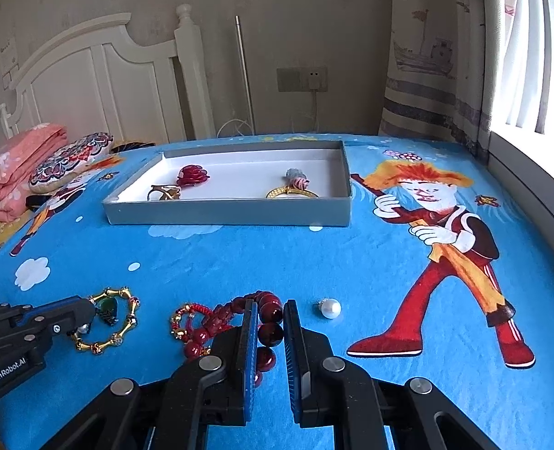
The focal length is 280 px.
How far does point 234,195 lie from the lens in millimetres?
341

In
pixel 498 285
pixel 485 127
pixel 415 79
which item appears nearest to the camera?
pixel 498 285

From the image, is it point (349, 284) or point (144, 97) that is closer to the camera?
point (349, 284)

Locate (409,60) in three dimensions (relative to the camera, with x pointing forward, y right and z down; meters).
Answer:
(0.550, 0.325, -0.405)

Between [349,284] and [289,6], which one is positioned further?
[289,6]

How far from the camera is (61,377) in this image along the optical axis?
149 mm

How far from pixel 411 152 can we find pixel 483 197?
15.9 cm

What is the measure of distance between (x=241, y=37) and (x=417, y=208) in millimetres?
816

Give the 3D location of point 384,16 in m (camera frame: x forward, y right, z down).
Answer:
(0.712, 0.370, -0.713)

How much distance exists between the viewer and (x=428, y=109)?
577 millimetres

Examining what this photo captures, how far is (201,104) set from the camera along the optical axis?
0.953 metres

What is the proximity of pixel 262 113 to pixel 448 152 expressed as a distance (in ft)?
2.411

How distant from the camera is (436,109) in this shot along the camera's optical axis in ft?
1.876

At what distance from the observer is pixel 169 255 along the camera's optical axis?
0.263 m

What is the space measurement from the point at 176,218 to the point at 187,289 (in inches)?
4.06

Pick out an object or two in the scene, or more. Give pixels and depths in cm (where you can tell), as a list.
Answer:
- dark red bead bracelet [267,327]
- grey tray [228,213]: 28.3 cm
- red-and-gold string bracelet [192,323]
- white pearl [330,308]: 18.5 cm
- gold bangle [293,190]

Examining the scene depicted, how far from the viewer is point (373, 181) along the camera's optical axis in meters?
0.349

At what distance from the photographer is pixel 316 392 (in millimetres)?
67
